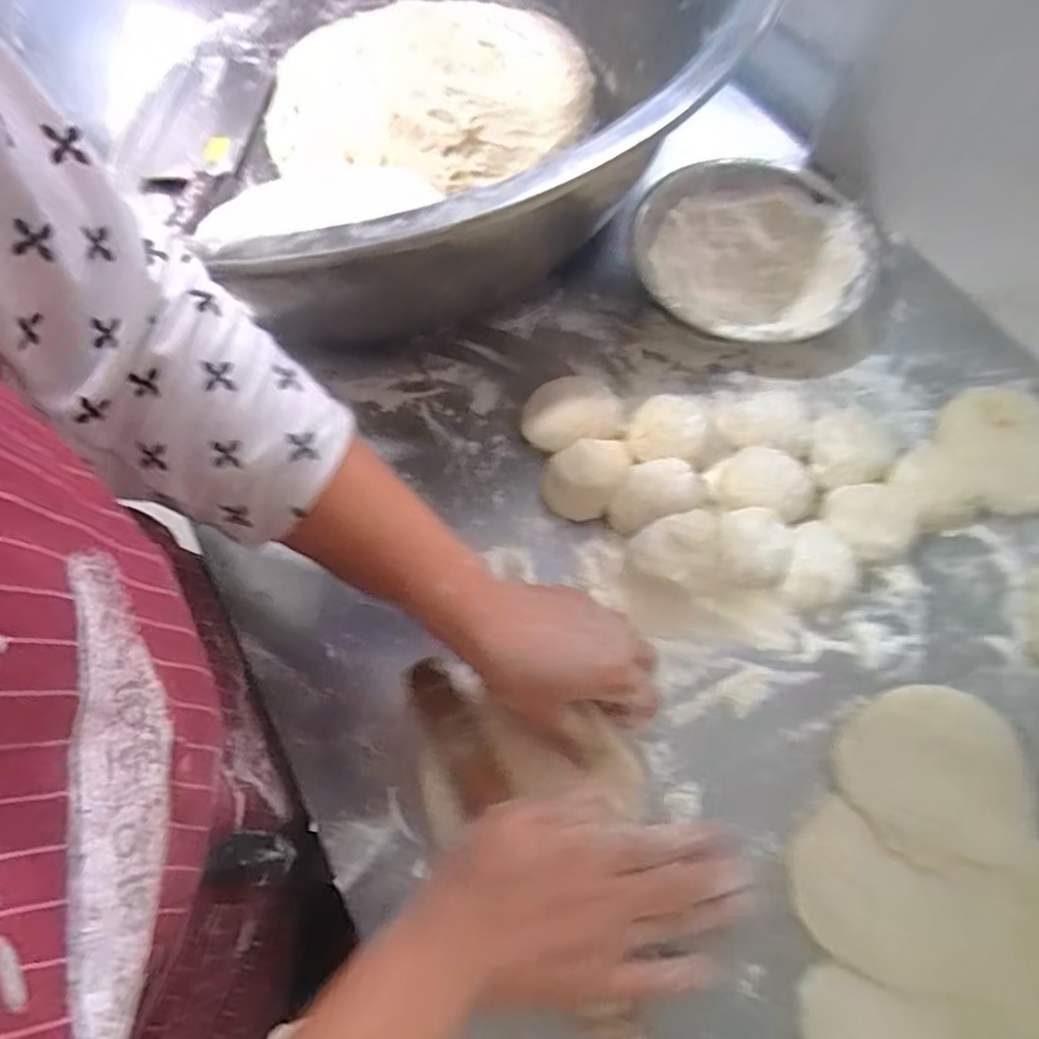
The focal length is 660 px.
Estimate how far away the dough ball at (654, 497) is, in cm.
44.0
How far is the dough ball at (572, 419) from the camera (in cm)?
46.8
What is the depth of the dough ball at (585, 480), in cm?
44.8
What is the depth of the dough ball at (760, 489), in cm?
43.8
